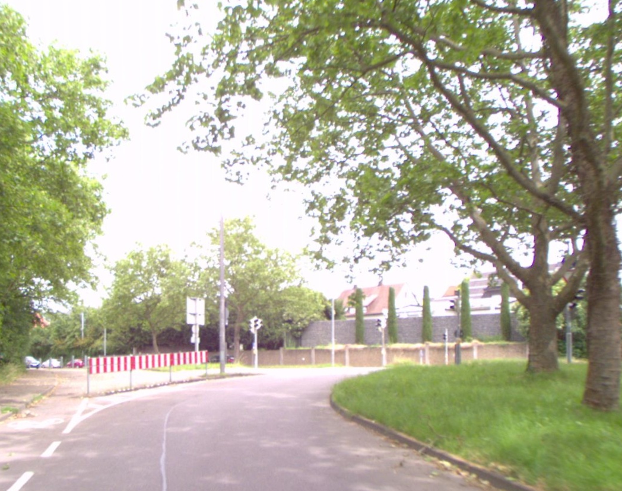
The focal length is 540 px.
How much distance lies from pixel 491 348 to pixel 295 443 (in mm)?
42818

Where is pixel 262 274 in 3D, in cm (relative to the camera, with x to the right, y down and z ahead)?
(-393, 227, 4160)

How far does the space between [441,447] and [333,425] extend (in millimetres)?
3322

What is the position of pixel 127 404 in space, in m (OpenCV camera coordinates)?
(-5.12, 4.33, 13.95)

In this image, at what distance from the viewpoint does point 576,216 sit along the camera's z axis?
9.03 meters

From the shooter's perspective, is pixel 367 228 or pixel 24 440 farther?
pixel 367 228

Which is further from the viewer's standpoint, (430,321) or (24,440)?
(430,321)

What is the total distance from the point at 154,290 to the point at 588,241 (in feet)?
146

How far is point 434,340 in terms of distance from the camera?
163 feet

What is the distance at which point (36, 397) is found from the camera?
1551 cm

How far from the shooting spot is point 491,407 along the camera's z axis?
9942mm

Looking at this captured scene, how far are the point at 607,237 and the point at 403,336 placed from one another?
46.8m

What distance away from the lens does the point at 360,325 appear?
2187 inches

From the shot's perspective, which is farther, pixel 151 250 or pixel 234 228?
pixel 151 250

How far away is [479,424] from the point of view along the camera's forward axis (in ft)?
27.9

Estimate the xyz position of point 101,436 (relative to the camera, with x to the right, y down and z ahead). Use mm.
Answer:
(-3754, 3369, 8835)

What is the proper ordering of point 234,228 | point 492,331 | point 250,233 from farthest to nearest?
point 492,331 → point 250,233 → point 234,228

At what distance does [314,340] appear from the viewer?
5969cm

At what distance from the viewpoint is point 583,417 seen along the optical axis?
28.5 ft

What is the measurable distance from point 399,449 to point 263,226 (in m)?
42.6

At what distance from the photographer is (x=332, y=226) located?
20890 millimetres

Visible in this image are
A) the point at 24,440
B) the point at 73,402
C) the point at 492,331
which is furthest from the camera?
the point at 492,331

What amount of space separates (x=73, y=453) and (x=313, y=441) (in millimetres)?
3711
